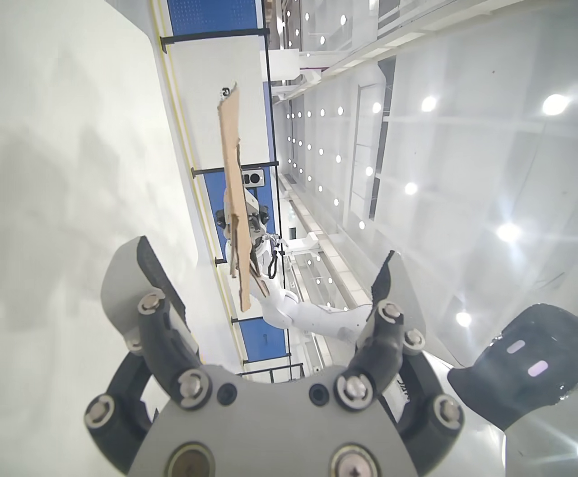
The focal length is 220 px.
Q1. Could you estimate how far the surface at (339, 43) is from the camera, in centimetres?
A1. Somewhere near 499.5 cm.

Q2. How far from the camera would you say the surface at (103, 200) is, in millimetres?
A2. It's roughly 279 mm from the lens.

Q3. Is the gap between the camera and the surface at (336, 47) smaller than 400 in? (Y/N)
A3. Y

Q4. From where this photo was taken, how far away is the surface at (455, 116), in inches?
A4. I'd say 128.9 in.

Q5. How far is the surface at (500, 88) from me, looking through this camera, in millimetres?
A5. 2623 mm.

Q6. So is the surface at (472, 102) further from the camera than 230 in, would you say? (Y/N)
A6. N

